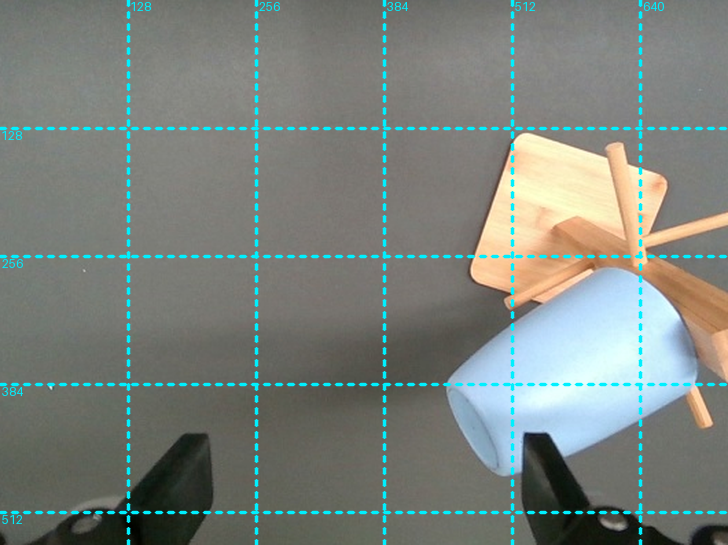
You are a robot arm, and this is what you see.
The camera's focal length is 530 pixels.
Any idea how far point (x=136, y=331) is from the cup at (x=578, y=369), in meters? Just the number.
0.536
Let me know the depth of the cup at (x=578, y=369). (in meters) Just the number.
0.239
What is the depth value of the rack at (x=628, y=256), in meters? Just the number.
0.345
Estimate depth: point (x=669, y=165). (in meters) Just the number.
0.517
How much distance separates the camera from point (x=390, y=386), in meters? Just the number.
0.604
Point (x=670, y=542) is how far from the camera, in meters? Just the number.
0.104
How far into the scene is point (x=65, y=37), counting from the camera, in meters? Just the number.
0.576
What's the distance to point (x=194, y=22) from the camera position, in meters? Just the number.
0.555
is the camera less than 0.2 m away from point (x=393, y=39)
no
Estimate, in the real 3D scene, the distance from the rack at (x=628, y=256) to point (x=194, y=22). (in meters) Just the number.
0.480
